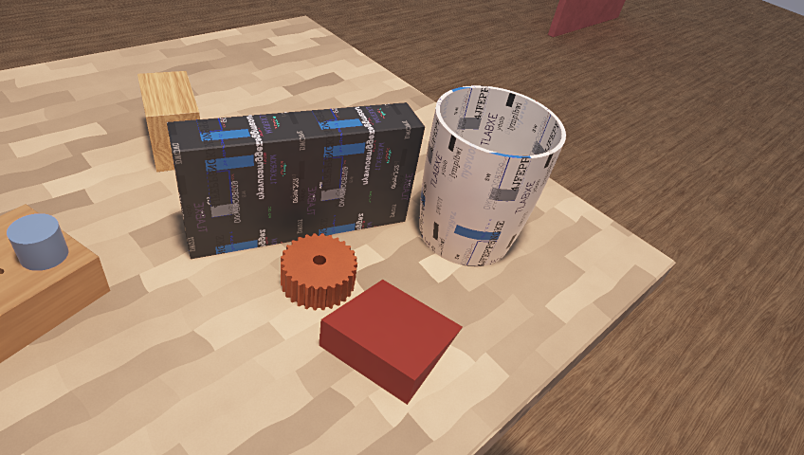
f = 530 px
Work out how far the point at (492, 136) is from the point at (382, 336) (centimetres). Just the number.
18
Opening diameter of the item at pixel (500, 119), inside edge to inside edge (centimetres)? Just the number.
8
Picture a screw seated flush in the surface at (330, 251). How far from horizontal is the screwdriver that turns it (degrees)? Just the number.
90
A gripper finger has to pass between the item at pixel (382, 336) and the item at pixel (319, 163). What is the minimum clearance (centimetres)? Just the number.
5
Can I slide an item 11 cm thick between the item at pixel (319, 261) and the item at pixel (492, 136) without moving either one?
No.
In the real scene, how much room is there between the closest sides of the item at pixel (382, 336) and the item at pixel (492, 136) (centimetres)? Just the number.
5
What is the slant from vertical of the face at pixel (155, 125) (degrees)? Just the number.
0
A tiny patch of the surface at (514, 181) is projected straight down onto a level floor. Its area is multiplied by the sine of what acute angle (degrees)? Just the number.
1
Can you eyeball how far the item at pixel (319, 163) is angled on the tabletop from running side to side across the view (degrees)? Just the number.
23
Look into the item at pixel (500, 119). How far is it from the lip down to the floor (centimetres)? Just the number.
10
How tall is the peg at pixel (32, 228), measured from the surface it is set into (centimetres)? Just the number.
2
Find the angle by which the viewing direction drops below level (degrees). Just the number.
42
